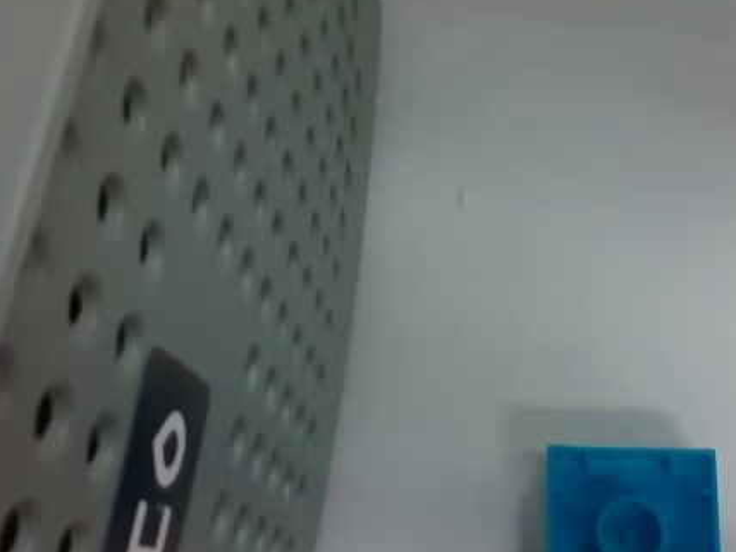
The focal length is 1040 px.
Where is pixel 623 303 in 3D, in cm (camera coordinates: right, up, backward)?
(5.5, -0.6, -22.4)

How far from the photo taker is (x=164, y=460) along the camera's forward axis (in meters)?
0.12

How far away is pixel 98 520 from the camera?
10.1cm

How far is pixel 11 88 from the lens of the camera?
71mm

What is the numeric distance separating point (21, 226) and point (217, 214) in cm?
6.0

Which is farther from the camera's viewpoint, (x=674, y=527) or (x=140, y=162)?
(x=674, y=527)

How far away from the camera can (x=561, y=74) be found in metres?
0.25

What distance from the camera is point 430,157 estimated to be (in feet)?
0.80

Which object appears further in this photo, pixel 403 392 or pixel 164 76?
pixel 403 392

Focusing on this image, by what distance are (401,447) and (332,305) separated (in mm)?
40

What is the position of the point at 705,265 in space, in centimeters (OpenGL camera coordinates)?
(7.2, 0.2, -22.5)

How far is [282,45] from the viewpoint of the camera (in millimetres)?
152

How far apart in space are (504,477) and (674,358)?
0.04 metres

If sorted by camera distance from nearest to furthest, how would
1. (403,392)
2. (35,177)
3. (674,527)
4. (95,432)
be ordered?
1. (35,177)
2. (95,432)
3. (674,527)
4. (403,392)

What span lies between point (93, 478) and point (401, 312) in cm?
13.5

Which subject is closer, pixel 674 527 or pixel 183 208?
pixel 183 208

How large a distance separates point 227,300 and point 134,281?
1.19 inches

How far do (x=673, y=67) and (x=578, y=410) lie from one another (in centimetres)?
8.4

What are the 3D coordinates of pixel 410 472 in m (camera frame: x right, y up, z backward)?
(0.009, -0.041, -0.216)

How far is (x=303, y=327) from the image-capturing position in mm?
173

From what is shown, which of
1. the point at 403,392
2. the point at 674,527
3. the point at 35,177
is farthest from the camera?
the point at 403,392

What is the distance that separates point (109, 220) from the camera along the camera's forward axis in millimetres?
98

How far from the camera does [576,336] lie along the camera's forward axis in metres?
0.22
